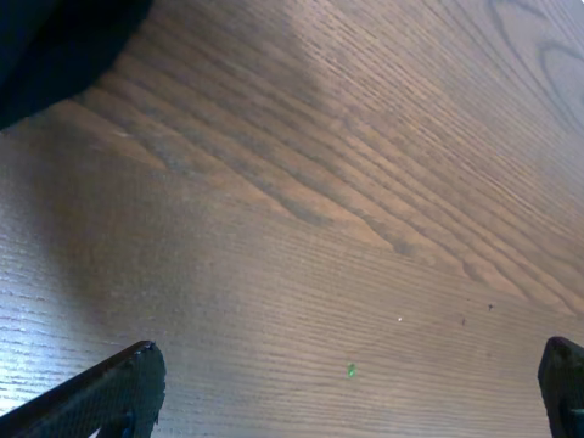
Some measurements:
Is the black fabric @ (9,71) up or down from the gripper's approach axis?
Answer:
up
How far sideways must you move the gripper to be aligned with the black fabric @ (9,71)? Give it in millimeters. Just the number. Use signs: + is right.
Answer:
-110
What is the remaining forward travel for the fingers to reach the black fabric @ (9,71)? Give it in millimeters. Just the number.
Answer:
66
